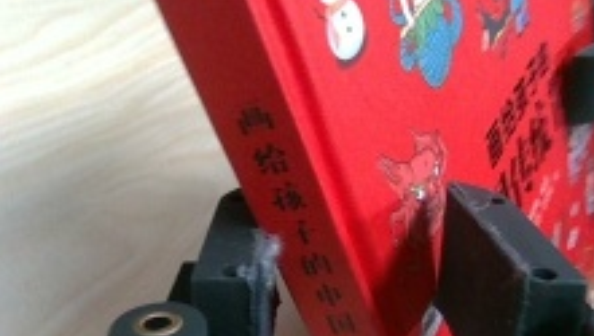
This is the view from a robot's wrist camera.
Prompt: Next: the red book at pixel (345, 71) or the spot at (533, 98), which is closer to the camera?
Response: The red book at pixel (345, 71) is nearer.

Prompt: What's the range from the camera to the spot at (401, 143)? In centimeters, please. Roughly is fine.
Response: Depth: 9 centimeters.

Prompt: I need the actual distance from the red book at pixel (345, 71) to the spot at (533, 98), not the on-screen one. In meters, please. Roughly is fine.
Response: I get 0.11 meters.

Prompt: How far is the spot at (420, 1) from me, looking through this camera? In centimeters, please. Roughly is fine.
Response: Estimated at 10 centimeters.

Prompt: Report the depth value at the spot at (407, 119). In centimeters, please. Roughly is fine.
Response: The spot at (407, 119) sits about 9 centimeters away.

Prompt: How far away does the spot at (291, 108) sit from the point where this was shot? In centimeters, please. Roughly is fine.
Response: Somewhere near 7 centimeters.

